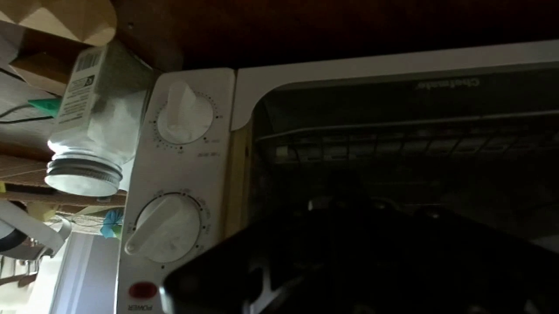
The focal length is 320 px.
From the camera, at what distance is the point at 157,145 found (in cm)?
21.3

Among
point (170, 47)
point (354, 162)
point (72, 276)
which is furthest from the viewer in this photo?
point (72, 276)

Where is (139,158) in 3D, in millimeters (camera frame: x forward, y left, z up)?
(212, 94, 0)

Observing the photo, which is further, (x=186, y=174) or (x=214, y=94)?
(x=214, y=94)

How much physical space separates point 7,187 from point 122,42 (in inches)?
16.31

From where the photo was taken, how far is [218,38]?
239mm

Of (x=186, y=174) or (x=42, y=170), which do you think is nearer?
(x=186, y=174)

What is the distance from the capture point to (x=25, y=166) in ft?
1.412

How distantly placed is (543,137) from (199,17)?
0.291 metres

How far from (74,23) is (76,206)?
47.0 centimetres

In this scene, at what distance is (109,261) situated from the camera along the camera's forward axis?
4.898ft

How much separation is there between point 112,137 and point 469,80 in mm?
247

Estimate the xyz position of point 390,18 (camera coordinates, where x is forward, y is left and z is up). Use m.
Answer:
(0.222, -0.075, 0.097)

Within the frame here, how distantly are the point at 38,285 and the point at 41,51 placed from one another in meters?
1.629

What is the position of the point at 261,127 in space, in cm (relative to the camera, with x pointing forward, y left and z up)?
(24.6, 1.5, 2.4)

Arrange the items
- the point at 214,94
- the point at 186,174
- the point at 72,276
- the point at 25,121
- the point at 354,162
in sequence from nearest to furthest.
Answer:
1. the point at 186,174
2. the point at 214,94
3. the point at 354,162
4. the point at 25,121
5. the point at 72,276

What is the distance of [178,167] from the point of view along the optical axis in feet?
0.669

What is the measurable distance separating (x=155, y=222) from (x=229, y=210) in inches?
1.66

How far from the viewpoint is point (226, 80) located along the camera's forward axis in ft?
0.755

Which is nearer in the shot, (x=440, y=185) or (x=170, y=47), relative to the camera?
(x=170, y=47)

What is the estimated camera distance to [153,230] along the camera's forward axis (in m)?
0.171

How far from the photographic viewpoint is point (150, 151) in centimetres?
21.2

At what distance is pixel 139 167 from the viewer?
0.208m
